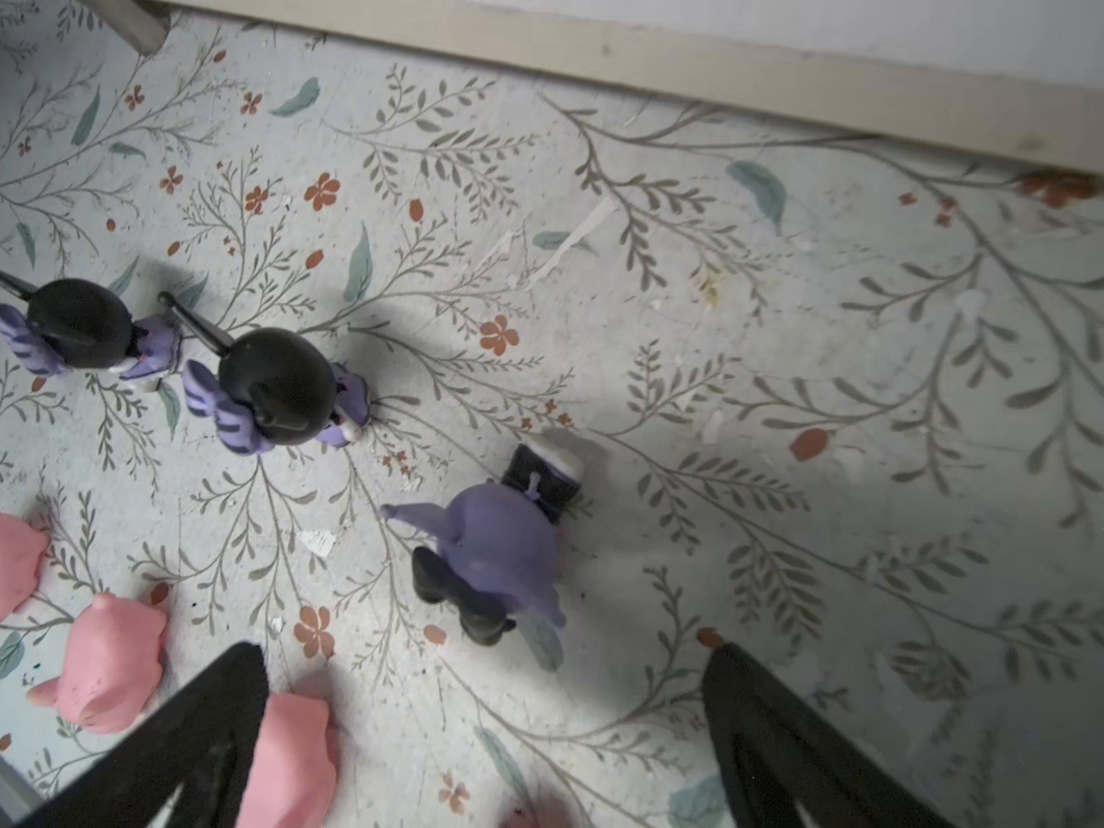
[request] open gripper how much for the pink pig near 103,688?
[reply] Approx. 36 mm.
